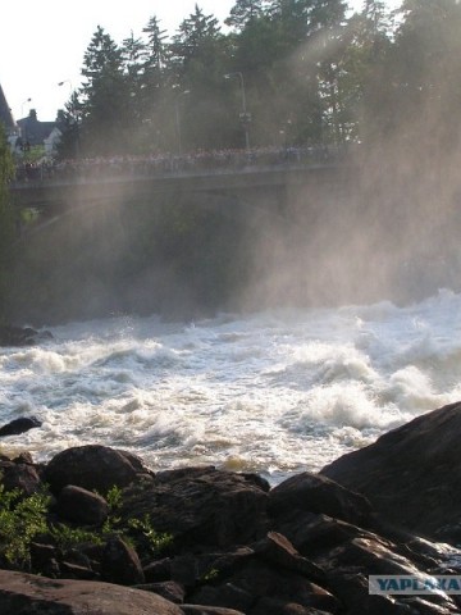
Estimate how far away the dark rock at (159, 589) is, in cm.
887.5
